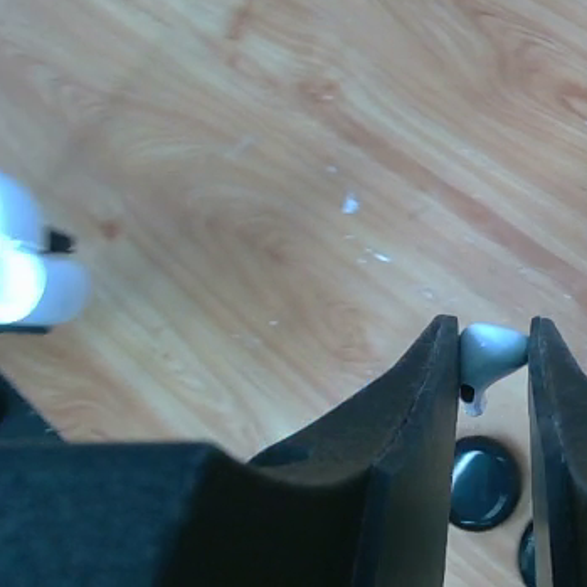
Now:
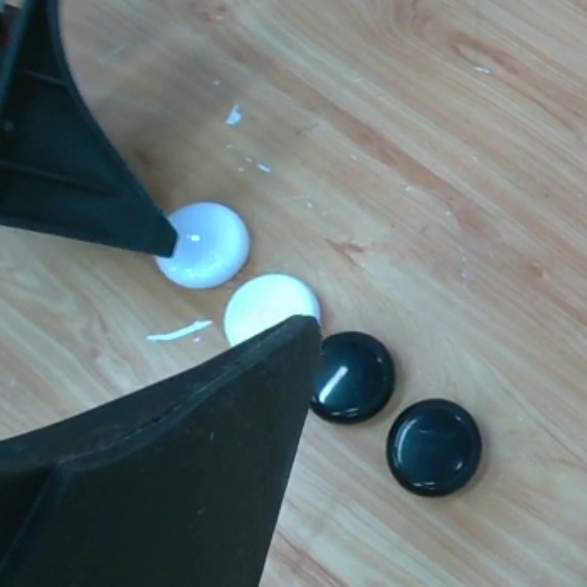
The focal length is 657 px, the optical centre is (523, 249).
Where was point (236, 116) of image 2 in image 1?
[352, 204]
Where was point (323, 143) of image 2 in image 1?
[437, 226]
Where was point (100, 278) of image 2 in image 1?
[250, 378]
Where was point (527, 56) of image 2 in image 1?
out of view
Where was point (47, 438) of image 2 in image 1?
on the gripper
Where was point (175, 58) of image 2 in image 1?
[293, 146]
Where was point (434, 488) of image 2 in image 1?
out of view
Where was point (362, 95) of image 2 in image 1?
[471, 168]
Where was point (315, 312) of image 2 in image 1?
hidden
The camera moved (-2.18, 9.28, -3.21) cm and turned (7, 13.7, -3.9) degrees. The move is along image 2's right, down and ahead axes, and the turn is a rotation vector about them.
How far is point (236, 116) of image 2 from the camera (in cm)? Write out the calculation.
Match in image 1: (352, 204)
Lens distortion: small
Without the rotation = (352, 204) rotated by (-7, -13.7, 3.9) degrees = (171, 266)
Parallax in y = 266 - 116 = 150 px
Pixels from centre = 266 - 249 = 17 px
Depth = (focal length * move down - pixels from centre * move ahead) / parallax = (657 * 9.28 - 17 * (-3.21)) / 150 = (6096.96 - (-54.57)) / 150 = 6151.53 / 150 = 41.0 cm
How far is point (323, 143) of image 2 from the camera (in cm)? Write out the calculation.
Match in image 1: (437, 226)
Lens distortion: small
Without the rotation = (437, 226) rotated by (-7, -13.7, 3.9) degrees = (267, 296)
Parallax in y = 296 - 143 = 153 px
Pixels from centre = 296 - 249 = 47 px
Depth = (focal length * move down - pixels from centre * move ahead) / parallax = (657 * 9.28 - 47 * (-3.21)) / 153 = (6096.96 - (-150.87)) / 153 = 6247.83 / 153 = 40.8 cm
